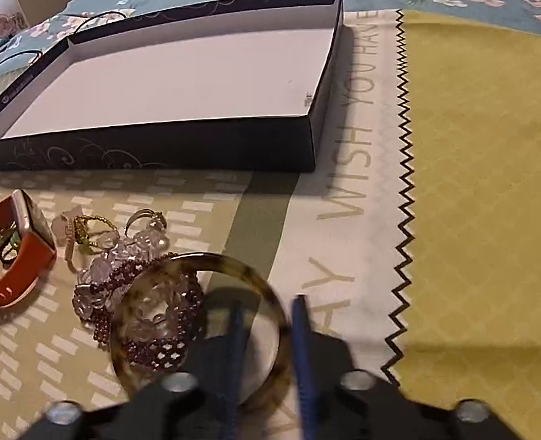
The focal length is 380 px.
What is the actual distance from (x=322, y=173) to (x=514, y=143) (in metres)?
0.104

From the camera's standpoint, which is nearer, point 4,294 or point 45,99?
point 4,294

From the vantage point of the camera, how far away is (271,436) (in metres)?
0.104

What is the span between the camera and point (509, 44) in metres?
0.220

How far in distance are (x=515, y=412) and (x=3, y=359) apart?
20.7 centimetres

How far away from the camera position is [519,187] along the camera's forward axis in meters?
0.145

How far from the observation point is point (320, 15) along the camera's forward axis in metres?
0.276

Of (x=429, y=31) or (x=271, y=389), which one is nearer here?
(x=271, y=389)

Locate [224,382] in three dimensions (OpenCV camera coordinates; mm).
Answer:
(-10, 37, 81)

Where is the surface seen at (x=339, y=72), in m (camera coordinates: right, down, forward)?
(0.045, -0.096, 0.231)

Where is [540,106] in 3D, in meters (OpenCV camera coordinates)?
(0.163, -0.067, 0.177)

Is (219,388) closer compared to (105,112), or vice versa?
(219,388)

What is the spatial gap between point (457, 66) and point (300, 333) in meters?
0.209

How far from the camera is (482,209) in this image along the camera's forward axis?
5.62 inches

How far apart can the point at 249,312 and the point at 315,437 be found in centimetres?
7.0

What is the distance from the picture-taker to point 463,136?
0.173 m

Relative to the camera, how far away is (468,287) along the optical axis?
12.2cm

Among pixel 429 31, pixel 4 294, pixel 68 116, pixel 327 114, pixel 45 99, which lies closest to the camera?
pixel 4 294

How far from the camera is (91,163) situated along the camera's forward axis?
0.207m

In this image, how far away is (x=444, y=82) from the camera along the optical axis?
205 millimetres

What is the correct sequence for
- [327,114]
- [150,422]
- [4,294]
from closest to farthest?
[150,422] < [4,294] < [327,114]

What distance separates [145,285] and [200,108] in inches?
5.40

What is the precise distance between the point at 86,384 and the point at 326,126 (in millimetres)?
168
